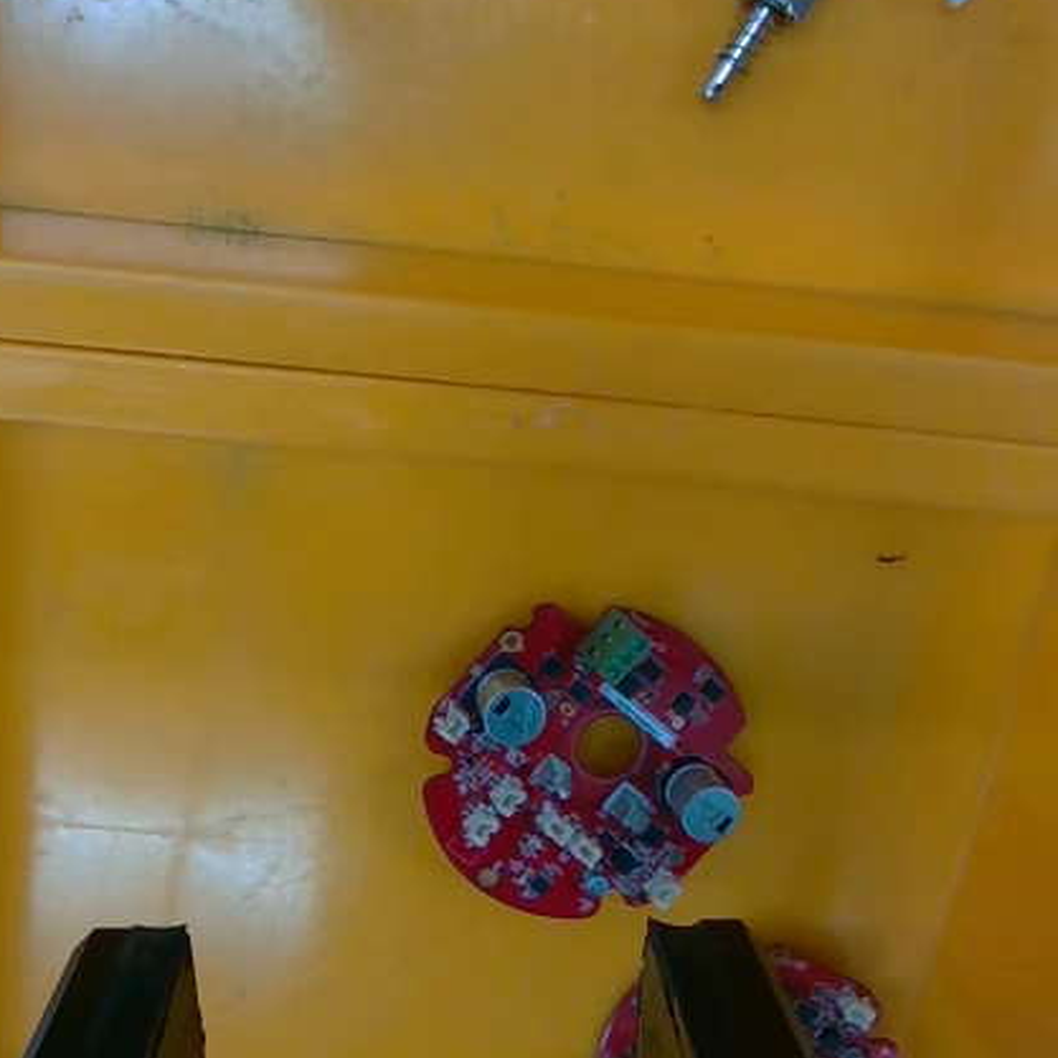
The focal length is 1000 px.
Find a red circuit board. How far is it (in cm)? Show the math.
Position in the image: (536, 828)
Endpoints: (484, 888), (686, 638)
Apparent span = √((686 − 484)² + (888 − 638)²) = 321 px
Physical span ≈ 9.1 cm
Depth = focal length × physical span / apparent span = 1000 × 9.1 / 321 = 28.3 cm
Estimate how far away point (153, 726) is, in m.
0.282
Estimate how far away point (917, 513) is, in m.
0.266
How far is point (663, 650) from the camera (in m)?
0.272
